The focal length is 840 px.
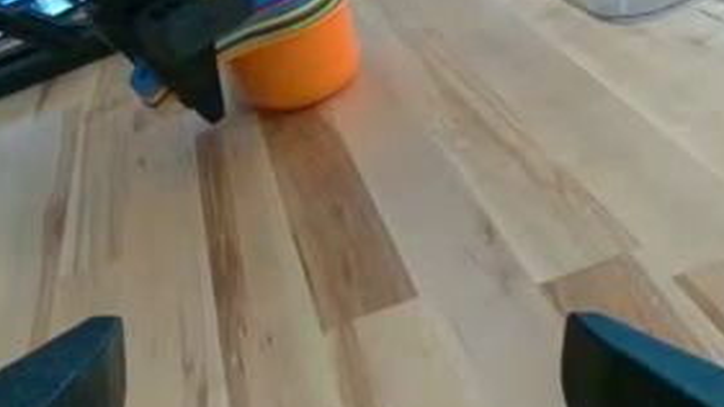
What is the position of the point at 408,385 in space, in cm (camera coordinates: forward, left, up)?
(31.7, -1.7, -6.8)

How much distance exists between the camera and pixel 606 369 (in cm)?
9.7

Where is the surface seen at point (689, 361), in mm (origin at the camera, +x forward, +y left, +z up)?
(93, -35, -17)

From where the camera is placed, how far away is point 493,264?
0.360 metres

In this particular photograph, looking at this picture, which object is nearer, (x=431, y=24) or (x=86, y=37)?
(x=431, y=24)

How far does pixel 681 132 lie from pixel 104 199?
327mm

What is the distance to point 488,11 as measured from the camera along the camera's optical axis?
1.855 ft

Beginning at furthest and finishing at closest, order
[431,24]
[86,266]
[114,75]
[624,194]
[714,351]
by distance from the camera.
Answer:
[114,75]
[431,24]
[86,266]
[624,194]
[714,351]

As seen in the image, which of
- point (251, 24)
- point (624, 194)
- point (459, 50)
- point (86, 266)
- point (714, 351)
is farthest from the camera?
point (459, 50)

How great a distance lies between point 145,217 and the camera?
0.476m

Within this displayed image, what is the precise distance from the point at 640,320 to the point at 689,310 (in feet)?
0.056

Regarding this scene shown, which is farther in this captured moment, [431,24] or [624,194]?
[431,24]

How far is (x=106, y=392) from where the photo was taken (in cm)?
9.3

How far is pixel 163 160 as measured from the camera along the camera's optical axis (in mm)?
528

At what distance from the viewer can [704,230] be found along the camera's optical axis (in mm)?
343

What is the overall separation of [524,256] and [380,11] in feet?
1.032

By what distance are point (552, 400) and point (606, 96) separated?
20.1 centimetres

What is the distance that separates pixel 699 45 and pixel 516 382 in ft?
0.795

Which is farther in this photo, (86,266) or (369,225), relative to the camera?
(86,266)

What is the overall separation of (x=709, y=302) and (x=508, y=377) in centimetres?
7.6

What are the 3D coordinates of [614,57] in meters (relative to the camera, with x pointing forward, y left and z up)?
(0.471, -0.136, 0.079)

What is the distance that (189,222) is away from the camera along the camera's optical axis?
1.497ft

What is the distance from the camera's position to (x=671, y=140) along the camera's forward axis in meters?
0.396
